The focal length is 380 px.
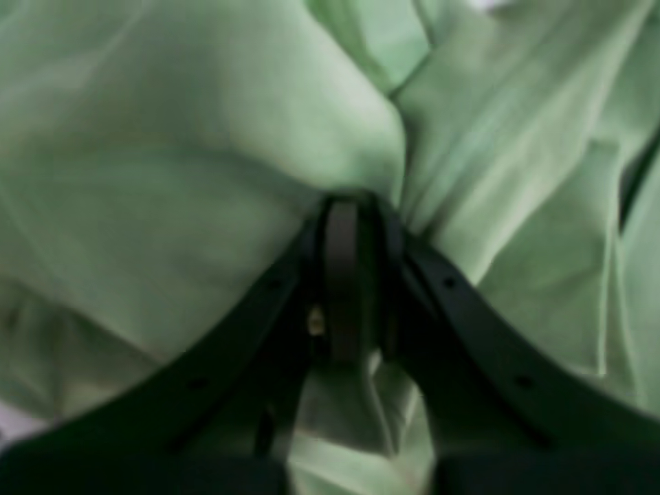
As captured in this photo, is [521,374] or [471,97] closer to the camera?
[521,374]

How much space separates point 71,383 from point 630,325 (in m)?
0.197

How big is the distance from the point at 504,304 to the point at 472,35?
0.261ft

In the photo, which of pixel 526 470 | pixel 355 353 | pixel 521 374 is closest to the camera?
pixel 526 470

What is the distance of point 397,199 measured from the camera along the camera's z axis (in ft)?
0.369

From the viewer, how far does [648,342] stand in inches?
4.12

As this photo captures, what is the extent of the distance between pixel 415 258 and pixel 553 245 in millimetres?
49

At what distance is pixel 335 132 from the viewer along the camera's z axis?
11.2 centimetres

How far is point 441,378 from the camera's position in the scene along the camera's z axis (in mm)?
74

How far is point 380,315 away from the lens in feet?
0.338

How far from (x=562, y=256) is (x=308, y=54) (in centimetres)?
9.5

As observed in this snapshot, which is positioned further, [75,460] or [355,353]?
[355,353]

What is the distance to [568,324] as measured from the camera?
0.350ft

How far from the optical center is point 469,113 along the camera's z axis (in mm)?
104

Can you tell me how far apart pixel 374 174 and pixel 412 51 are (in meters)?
0.037

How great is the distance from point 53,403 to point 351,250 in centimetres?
13.9

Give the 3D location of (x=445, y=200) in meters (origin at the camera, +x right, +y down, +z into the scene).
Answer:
(0.034, -0.014, 0.107)

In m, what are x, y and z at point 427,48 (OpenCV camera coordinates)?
(0.029, -0.059, 0.109)

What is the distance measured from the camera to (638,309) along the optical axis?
10.5cm

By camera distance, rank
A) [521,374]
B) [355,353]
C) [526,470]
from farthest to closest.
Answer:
[355,353], [521,374], [526,470]

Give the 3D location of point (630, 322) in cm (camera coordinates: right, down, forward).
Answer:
(9.0, 2.3, 10.5)

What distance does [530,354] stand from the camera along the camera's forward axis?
61mm

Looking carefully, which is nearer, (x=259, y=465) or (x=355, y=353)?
(x=259, y=465)
